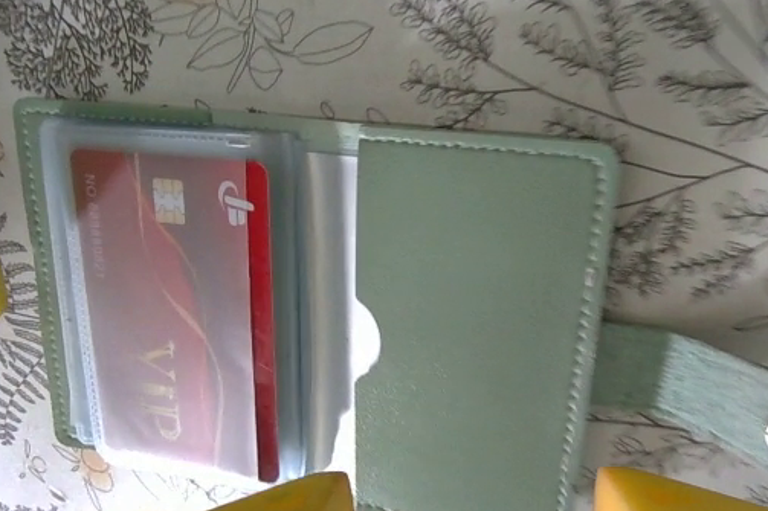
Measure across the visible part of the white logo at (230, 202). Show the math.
Actual size: about 1.0 cm
Opposite edges: (218, 188), (246, 220)
Apparent size = sqrt((246 - 218)^2 + (220 - 188)^2) = 43 px
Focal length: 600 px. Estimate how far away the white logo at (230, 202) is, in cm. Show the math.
Distance = focal length * actual size / apparent size = 600 * 1.0 / 43 = 14.0 cm
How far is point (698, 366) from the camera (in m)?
0.13
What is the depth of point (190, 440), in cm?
16.4
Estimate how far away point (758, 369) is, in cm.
11.9
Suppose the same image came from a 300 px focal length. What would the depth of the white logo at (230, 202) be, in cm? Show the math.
Distance = focal length * actual size / apparent size = 300 * 1.0 / 43 = 7.0 cm
